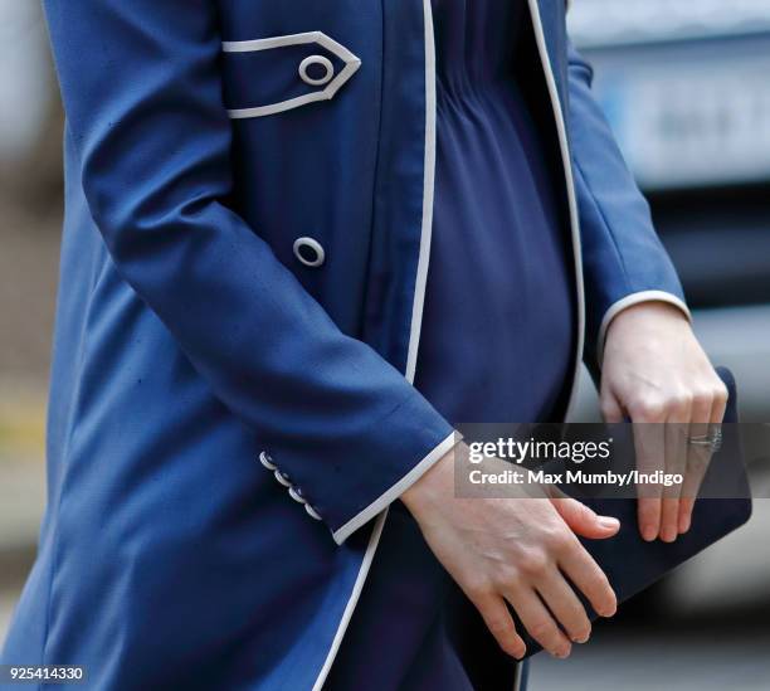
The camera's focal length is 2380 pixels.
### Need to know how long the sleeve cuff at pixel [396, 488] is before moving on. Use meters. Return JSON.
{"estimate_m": 0.11}

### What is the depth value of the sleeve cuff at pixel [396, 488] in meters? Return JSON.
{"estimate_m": 1.55}

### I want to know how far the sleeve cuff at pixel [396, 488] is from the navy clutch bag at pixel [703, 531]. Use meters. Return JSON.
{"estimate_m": 0.28}

